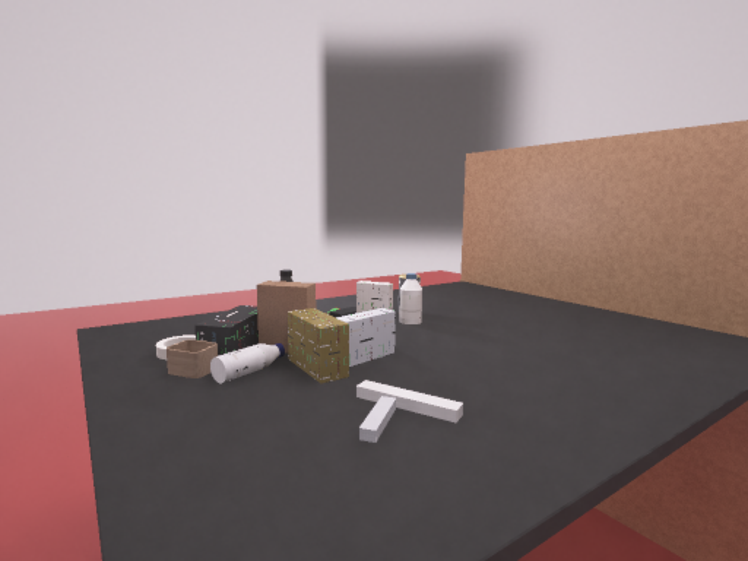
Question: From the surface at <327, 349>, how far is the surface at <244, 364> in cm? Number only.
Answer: 16.4

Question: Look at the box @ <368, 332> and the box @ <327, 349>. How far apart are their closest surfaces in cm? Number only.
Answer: 1.1

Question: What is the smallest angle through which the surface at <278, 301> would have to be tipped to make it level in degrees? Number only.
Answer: 90

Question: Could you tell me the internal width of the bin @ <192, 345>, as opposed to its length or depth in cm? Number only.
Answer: 6.0

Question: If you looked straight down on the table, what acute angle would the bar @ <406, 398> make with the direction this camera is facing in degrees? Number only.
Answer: 60

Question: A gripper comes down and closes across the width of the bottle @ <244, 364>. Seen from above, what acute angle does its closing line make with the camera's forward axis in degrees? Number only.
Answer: 53

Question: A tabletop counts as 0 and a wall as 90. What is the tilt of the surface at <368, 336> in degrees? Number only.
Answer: 90

